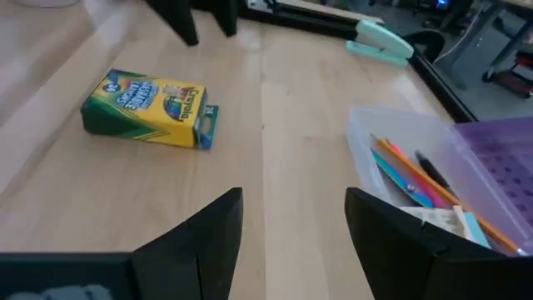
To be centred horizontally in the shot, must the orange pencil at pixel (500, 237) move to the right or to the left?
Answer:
left
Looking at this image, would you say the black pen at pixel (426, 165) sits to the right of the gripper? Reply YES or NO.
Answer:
YES
